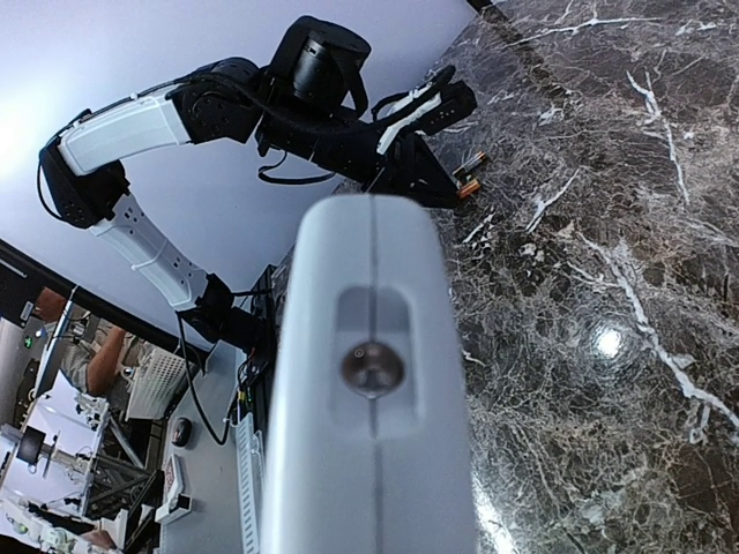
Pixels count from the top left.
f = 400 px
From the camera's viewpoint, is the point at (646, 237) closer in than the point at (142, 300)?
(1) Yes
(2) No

(1)

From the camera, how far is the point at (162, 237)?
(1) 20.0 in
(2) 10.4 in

(1)

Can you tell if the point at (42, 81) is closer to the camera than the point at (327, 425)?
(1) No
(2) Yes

(1)

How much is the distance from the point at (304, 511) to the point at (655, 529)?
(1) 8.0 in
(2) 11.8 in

(1)

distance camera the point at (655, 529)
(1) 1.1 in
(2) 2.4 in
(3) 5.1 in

(3)

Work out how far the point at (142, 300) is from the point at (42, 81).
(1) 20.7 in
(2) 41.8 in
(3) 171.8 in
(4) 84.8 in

(1)

